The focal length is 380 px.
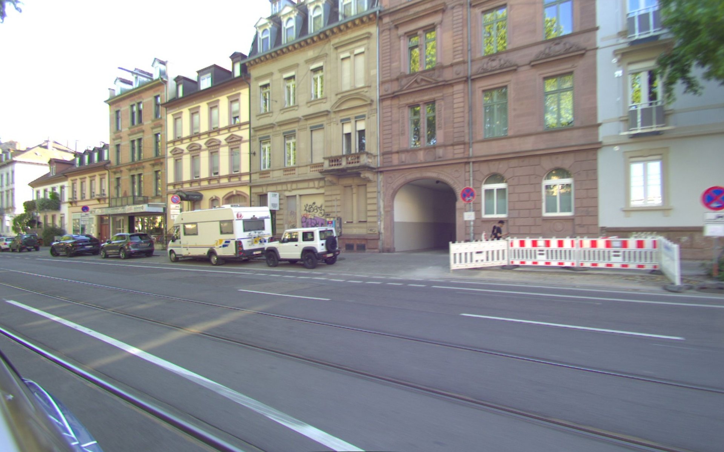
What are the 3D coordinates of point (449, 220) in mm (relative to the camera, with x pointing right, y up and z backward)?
(6920, 266, -27992)

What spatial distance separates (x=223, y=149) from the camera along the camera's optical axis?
2832 centimetres

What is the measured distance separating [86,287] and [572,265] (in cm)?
1512

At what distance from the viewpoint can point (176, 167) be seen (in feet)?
106

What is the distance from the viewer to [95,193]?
40.3 metres

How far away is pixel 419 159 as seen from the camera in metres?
19.2

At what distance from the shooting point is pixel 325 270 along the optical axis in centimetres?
1586

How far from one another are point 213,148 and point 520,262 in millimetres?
23878

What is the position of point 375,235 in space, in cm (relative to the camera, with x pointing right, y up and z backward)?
(102, -60, -2066)

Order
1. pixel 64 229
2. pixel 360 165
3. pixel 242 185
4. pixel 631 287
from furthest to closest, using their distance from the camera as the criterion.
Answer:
1. pixel 64 229
2. pixel 242 185
3. pixel 360 165
4. pixel 631 287

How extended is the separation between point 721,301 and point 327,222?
17030 millimetres

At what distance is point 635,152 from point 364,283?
38.1ft

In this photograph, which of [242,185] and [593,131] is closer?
[593,131]

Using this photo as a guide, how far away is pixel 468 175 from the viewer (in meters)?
17.9

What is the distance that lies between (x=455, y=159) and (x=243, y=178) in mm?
15845

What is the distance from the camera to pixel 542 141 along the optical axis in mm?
16174

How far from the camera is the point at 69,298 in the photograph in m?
9.00

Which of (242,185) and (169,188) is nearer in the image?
(242,185)

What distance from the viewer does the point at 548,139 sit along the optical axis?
16055 mm

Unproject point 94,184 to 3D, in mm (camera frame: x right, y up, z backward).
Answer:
(-28395, 4258, -40850)

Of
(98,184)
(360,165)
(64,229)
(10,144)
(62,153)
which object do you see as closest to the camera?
(360,165)

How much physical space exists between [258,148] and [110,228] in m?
22.7

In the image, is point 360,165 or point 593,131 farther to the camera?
point 360,165
